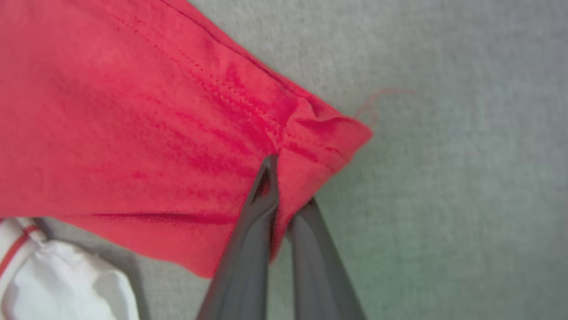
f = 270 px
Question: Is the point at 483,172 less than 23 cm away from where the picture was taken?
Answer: Yep

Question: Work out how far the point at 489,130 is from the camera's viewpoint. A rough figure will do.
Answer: 9 cm

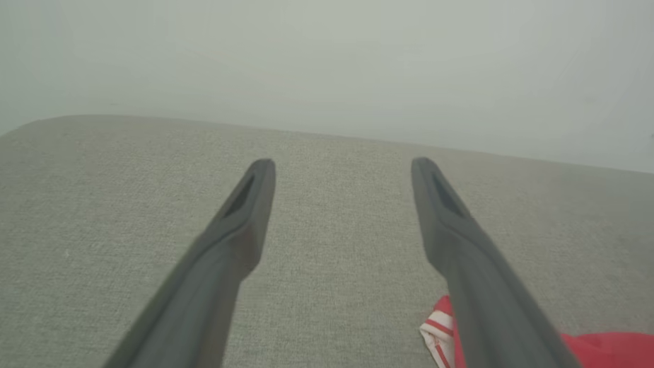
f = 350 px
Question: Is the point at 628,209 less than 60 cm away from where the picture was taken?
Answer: Yep

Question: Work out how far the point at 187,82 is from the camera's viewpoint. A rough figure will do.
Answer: 64 cm

